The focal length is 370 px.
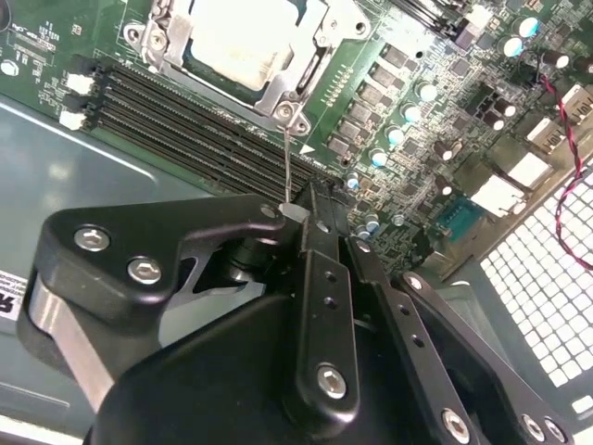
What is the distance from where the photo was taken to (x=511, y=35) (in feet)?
0.559

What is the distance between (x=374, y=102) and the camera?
0.607 feet

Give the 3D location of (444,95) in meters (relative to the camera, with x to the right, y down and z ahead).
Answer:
(0.077, -0.064, 0.189)

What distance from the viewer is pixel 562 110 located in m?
0.160

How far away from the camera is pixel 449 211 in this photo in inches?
8.76

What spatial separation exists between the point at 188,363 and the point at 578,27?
219 mm

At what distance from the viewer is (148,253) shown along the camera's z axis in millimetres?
73

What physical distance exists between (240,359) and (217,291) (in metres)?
0.041

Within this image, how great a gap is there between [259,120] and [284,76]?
1.11 inches

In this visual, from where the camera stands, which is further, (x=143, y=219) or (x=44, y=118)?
(x=44, y=118)

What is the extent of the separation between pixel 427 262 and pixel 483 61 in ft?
0.364

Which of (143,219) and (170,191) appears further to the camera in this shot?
(170,191)

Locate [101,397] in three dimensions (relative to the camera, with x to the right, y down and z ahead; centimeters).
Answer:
(-3.3, 3.0, 6.2)

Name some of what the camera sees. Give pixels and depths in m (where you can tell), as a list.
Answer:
- thin wire locking lever [288,168]
- cpu cover [301,79]: 0.182 m

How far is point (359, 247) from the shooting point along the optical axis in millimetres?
123

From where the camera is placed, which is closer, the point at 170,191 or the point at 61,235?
the point at 61,235

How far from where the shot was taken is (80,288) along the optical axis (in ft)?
0.214

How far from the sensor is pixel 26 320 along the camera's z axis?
75 millimetres
